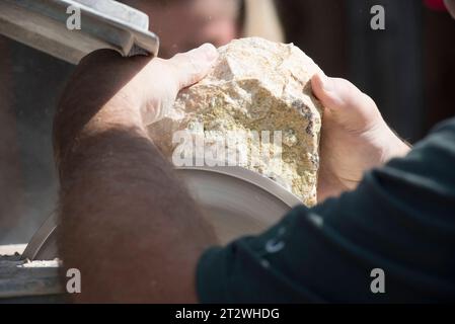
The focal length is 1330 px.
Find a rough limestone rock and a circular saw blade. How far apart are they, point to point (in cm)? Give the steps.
Rough limestone rock: at (253, 110), depth ≈ 148.1 cm
Circular saw blade: at (217, 201), depth ≈ 135.6 cm
Difference across the image ≈ 10.6 cm
Depth difference = 148.1 − 135.6 = 12.5 cm
Total distance = √(difference across the image² + depth difference²) = √(10.6² + 12.5²) = 16.4 cm
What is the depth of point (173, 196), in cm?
119.1
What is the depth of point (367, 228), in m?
1.061
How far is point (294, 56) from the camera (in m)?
1.543
